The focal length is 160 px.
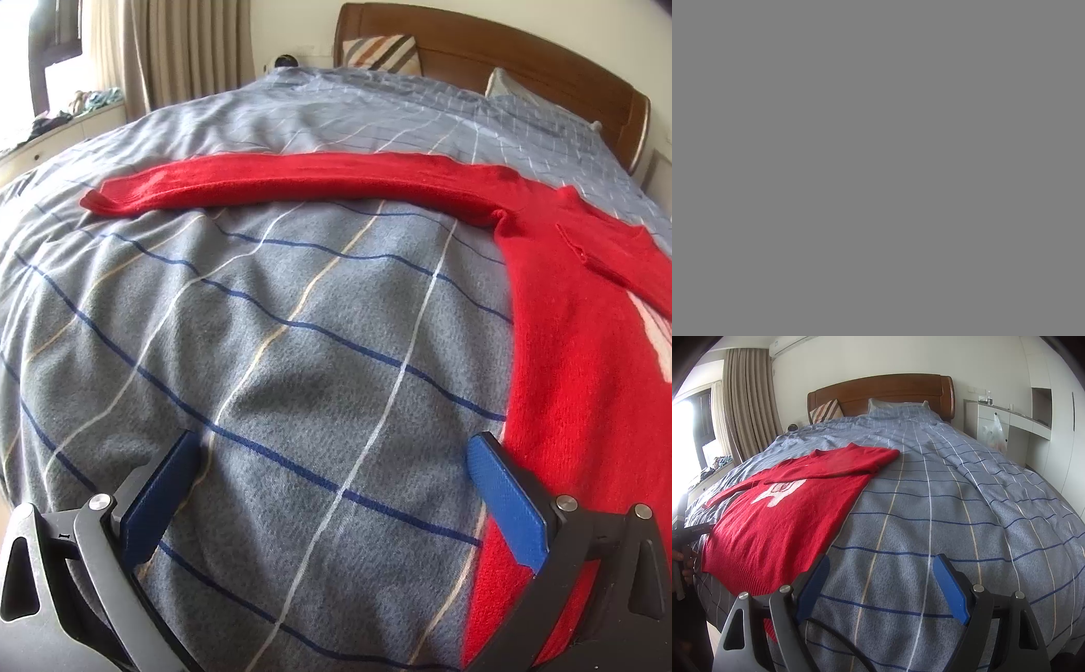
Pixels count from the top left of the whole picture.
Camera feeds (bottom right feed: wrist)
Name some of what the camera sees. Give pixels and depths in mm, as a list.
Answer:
- wooden headboard [892,391]: 1357 mm
- striped cushion [827,411]: 1506 mm
- checked grey-blue duvet [930,504]: 191 mm

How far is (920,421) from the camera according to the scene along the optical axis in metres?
0.954

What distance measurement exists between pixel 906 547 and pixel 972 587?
3.01 inches

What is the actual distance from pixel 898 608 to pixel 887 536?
0.070 metres

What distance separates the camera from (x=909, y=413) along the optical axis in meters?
1.202

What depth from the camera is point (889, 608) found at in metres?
0.105

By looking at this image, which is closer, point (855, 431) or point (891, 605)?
point (891, 605)

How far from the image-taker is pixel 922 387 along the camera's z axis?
1.275 m

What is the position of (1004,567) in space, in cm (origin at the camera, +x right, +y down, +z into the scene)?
(11.6, 5.0, 10.9)

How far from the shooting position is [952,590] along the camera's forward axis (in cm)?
7.5

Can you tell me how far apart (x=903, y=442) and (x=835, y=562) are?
0.410m

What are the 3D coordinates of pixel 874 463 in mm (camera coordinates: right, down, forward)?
(-11, -91, 277)

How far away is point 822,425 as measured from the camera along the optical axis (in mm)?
1204

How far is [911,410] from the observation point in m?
1.226

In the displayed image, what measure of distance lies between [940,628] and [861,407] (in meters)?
1.929

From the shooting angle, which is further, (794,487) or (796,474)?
(796,474)

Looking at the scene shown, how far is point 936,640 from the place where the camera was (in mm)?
83

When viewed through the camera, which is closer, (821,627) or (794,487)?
(821,627)
